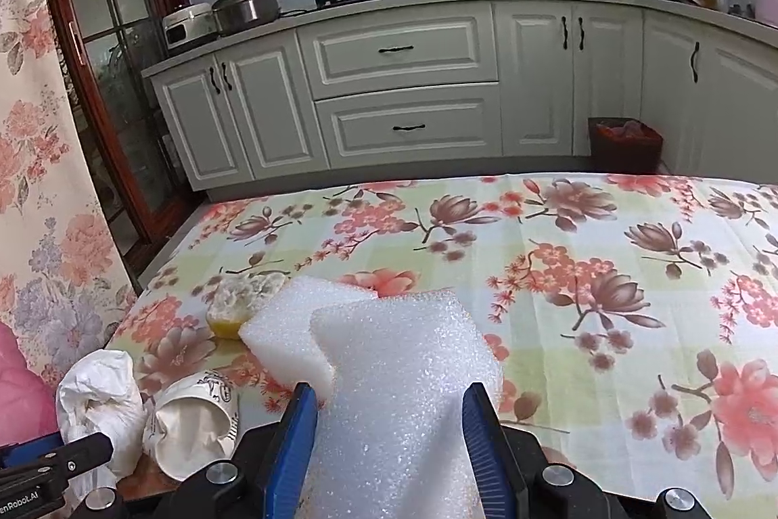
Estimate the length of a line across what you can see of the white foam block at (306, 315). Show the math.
Real size ≈ 6.8 cm
Edges: (276, 381), (324, 280)
Size in the image = √((324 − 276)² + (381 − 280)²) = 112 px
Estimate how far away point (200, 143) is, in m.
1.711
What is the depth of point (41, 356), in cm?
47.0
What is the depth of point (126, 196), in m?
1.631
